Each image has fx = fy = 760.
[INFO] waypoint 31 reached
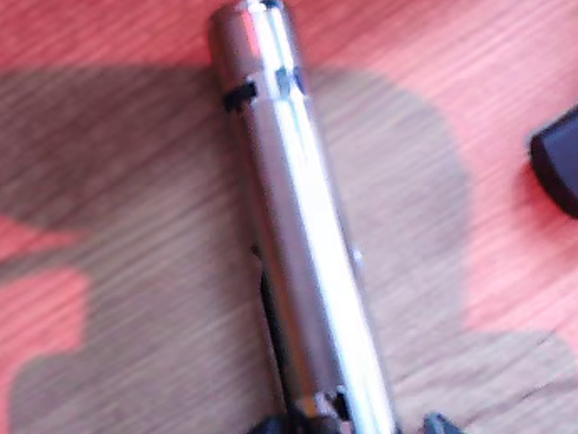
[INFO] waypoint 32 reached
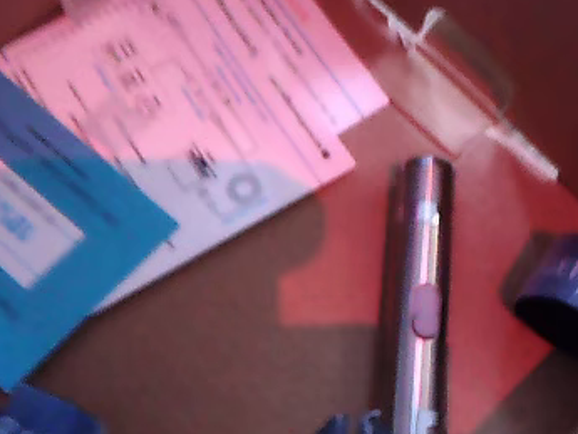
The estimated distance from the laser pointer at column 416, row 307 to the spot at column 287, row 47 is 9.4cm.
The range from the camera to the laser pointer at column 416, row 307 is 19.5cm.
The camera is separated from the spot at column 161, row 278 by 21.3cm.
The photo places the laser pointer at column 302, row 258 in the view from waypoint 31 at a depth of 12.8cm.
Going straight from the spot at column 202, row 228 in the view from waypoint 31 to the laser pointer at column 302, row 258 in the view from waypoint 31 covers 2.5cm.
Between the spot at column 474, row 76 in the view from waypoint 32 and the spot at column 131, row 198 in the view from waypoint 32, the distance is 10.8cm.
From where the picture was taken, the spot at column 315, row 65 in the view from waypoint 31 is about 15.1cm away.
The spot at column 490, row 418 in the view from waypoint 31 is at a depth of 13.7cm.
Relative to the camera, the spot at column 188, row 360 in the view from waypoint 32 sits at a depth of 20.5cm.
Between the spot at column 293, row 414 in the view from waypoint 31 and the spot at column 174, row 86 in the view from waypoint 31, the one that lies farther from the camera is the spot at column 174, row 86 in the view from waypoint 31.
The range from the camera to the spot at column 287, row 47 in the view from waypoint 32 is 23.9cm.
